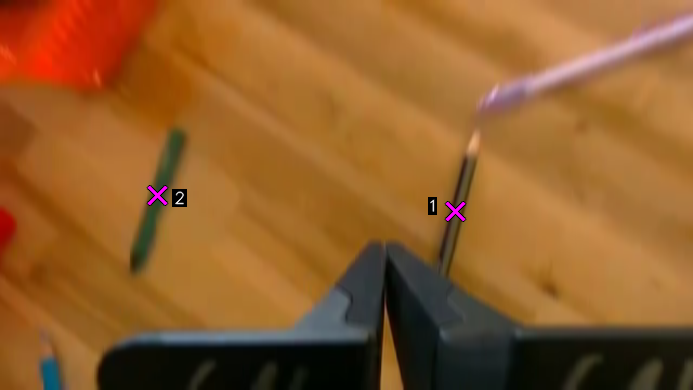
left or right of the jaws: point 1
right
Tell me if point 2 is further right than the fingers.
no
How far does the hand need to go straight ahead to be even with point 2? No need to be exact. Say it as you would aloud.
four inches
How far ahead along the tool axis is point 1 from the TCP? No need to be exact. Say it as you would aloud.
three inches
